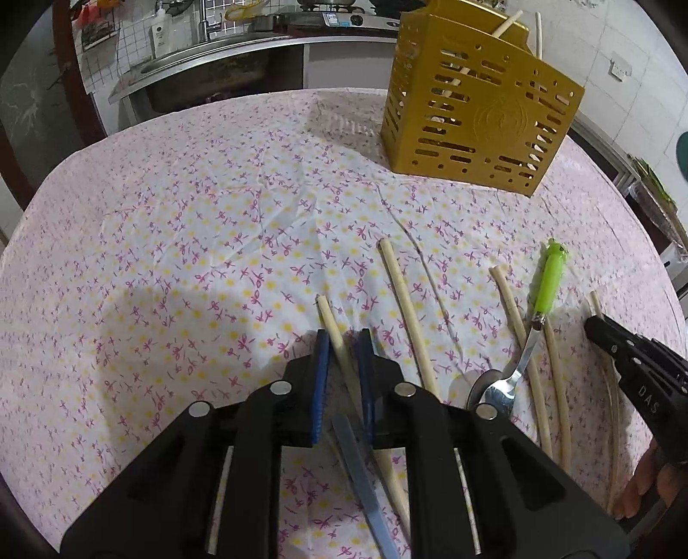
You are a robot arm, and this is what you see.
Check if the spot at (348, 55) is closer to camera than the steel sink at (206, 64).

nope

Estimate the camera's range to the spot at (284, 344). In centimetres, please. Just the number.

12.1

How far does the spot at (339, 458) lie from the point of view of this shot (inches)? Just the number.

3.7

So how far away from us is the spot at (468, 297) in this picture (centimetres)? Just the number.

14.2

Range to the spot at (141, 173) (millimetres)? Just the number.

182

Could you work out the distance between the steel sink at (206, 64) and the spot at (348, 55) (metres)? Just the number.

0.535

